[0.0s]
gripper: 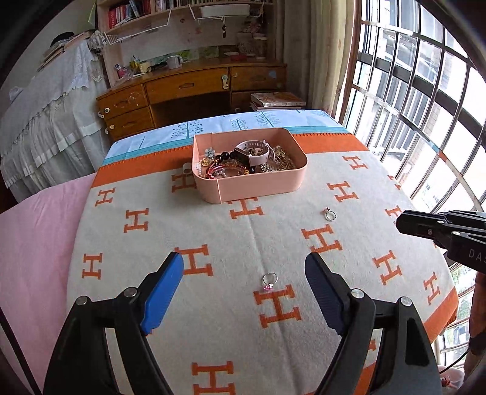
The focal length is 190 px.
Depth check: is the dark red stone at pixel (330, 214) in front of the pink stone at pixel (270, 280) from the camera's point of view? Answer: No
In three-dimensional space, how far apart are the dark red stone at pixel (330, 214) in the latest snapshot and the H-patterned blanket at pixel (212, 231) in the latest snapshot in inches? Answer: 6.9 in
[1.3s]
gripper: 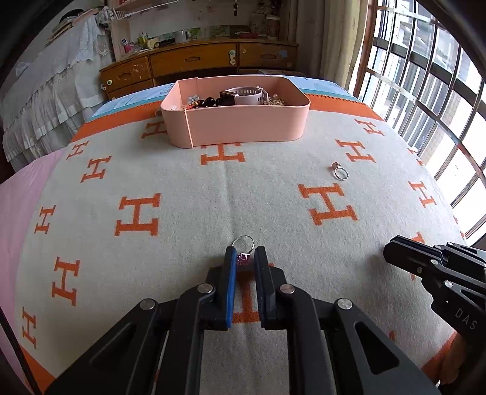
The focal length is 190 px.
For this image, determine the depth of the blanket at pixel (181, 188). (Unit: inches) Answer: 6.5 in
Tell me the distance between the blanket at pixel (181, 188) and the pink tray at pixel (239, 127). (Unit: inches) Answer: 3.5 in
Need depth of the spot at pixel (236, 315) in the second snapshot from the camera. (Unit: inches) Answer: 4.2 in
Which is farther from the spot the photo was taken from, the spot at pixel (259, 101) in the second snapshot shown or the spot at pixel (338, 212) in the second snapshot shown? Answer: The spot at pixel (259, 101) in the second snapshot shown
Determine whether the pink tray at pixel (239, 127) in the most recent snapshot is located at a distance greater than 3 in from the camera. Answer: Yes
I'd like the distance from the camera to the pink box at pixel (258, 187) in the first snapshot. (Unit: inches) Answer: 10.6 in
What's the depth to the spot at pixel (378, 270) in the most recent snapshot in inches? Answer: 4.6 in
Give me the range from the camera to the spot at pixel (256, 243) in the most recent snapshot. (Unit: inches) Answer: 5.4 in
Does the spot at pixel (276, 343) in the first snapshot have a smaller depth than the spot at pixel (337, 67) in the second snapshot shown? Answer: Yes
